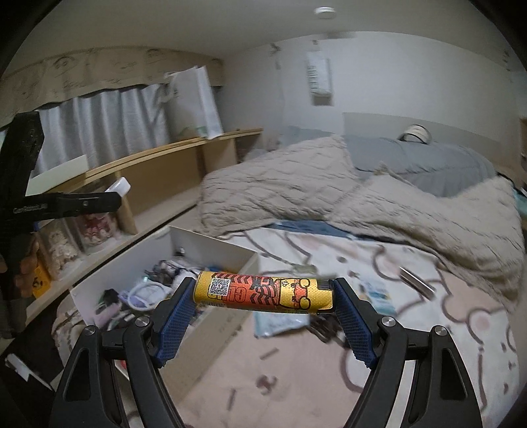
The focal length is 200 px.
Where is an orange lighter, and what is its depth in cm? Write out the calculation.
Position in the image: (263, 291)
Edge pixels: (262, 311), (265, 276)
Apparent size = sqrt((265 - 262)^2 + (311 - 276)^2) = 35 px
Physical size: about 1.9 cm
Distance = focal length * physical size / apparent size = 200 * 1.9 / 35 = 10.9 cm
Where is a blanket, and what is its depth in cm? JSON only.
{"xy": [362, 379], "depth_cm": 21.2}
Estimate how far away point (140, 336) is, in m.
0.060
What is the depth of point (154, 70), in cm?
75.0
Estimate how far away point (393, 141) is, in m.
0.754
